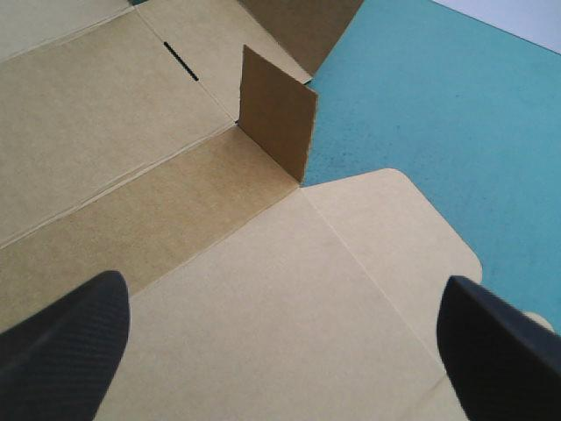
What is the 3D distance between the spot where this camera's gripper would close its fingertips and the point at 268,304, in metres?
0.226

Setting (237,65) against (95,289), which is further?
(237,65)

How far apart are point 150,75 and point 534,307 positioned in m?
0.406

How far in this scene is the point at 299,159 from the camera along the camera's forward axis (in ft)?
1.218

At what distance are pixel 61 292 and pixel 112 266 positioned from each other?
3.8cm

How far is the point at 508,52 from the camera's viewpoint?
20.40 inches

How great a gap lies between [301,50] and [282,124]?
13.4 centimetres

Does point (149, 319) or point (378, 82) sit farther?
point (378, 82)

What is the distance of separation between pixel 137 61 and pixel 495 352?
0.416m

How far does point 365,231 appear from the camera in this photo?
15.00 inches

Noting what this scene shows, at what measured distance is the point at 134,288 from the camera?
1.082ft

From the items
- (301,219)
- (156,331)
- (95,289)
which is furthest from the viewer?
(301,219)

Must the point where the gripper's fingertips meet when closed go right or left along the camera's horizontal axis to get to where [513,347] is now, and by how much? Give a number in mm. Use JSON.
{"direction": "right", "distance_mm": 46}

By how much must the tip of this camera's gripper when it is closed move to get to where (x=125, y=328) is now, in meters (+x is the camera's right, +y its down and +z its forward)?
(-0.044, 0.006, -0.002)

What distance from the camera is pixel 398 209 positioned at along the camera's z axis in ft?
1.299

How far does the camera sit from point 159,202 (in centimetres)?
36.5

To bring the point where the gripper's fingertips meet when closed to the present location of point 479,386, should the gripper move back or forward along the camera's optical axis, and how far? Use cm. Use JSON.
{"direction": "back", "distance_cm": 2.1}

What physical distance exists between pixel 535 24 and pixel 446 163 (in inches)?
10.51

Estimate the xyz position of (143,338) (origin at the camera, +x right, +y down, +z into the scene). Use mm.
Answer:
(-98, 108, 315)

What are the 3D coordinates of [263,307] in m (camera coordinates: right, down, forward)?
(-0.012, 0.092, 0.339)

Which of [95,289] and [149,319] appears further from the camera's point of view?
[149,319]

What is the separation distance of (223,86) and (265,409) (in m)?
0.290

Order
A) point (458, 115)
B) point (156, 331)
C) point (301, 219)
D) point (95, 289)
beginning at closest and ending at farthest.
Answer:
1. point (95, 289)
2. point (156, 331)
3. point (301, 219)
4. point (458, 115)

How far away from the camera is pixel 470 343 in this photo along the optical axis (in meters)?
0.105

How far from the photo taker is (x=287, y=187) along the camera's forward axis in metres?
0.390

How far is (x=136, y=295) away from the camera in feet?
1.076

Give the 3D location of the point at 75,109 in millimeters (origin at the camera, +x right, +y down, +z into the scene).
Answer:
(-184, -73, 395)
